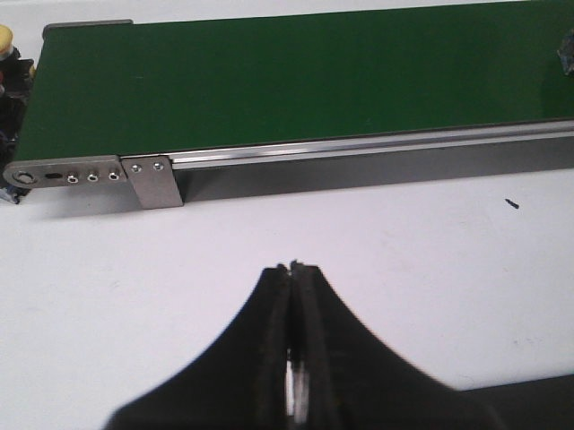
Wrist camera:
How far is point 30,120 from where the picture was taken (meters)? about 0.331 m
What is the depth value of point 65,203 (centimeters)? about 37.3 cm
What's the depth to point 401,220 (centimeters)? about 37.6 cm
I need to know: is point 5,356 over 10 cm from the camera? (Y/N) Y
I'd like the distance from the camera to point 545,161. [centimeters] about 40.9 cm
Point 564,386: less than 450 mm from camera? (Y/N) Y
